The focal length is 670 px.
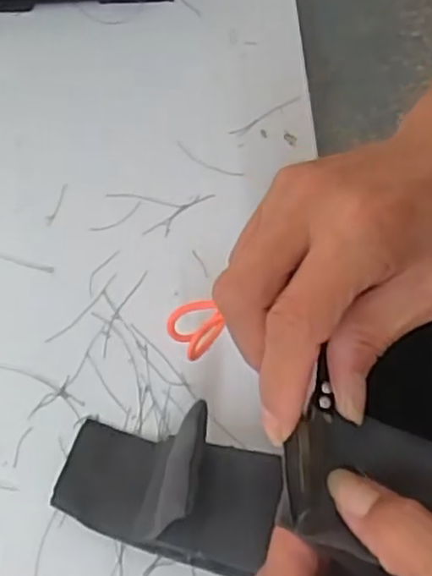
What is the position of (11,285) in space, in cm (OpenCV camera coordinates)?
(-11.0, -0.2, 35.5)

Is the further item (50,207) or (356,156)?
(50,207)

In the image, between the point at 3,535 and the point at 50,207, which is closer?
the point at 3,535

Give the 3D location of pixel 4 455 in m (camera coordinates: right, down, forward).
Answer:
(-0.102, 0.078, 0.328)

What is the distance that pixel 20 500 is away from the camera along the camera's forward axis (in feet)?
1.06

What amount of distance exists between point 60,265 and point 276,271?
18.1 cm

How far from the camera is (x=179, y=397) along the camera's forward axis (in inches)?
13.75

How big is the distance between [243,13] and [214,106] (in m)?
0.08

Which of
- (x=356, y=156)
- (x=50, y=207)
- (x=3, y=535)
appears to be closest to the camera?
(x=356, y=156)

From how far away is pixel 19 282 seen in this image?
357 millimetres

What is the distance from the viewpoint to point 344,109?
4.531 feet

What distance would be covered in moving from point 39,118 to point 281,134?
0.15m

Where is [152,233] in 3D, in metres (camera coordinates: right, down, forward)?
(-0.036, -0.032, 0.379)

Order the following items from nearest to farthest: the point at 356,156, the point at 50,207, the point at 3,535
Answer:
the point at 356,156
the point at 3,535
the point at 50,207

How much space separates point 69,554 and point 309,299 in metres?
0.18

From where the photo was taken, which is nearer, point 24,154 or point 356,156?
point 356,156

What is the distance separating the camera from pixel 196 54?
1.403 ft

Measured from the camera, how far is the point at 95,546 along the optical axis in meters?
0.32

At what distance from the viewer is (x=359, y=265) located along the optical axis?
8.18 inches

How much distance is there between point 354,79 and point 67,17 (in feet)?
3.54

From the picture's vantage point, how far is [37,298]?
0.35 metres

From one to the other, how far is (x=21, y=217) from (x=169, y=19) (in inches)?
6.90

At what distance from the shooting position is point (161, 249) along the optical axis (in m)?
0.38
